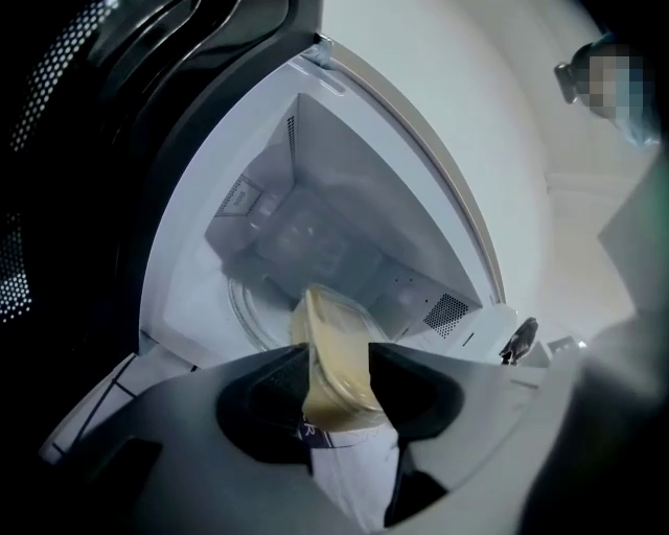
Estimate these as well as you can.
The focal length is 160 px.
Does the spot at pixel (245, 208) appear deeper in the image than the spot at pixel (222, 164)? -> yes
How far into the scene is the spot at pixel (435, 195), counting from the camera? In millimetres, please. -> 96
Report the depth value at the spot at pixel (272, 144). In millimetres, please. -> 90
